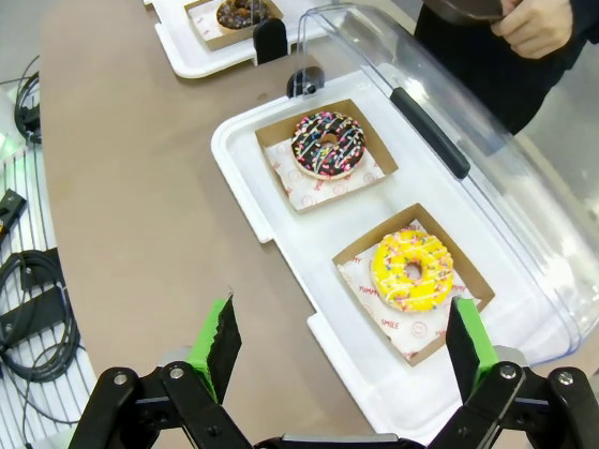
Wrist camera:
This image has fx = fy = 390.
Do you know how wide the sprinkled donut near (328,140) is? A rough figure will do. Say it as you would aloud.

Nine centimetres

what's the real distance the sprinkled donut near (328,140) to the yellow donut near (404,248)
A rough figure will do. Say it as you would aloud.

Sixteen centimetres

